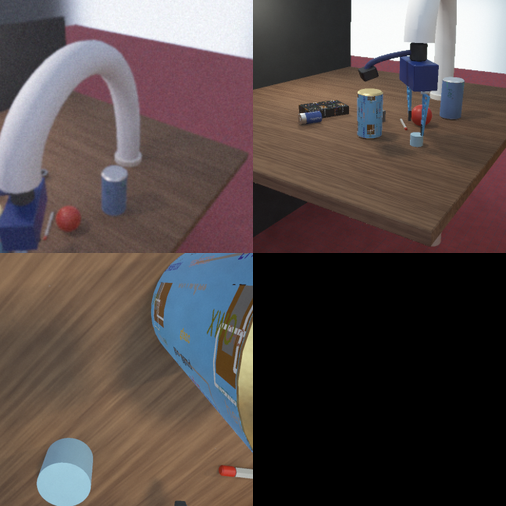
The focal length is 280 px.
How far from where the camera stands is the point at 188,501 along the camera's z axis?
0.213 metres

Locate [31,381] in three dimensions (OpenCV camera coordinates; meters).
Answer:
(-0.060, 0.001, 0.175)

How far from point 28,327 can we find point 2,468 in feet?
0.341

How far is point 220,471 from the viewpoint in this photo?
0.200 metres

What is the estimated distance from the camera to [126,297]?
16.1 centimetres

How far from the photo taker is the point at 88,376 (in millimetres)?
176

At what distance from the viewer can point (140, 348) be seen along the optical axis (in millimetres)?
172

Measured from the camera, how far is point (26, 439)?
0.617ft

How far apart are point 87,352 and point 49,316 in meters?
0.031

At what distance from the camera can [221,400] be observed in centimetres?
6.7

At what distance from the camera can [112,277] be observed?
0.516 feet

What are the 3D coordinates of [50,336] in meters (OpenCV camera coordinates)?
(-0.046, -0.026, 0.166)

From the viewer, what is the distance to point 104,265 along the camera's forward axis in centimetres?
15.5

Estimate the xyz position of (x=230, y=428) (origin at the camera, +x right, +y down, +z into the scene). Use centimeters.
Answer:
(7.0, 3.3, 19.4)
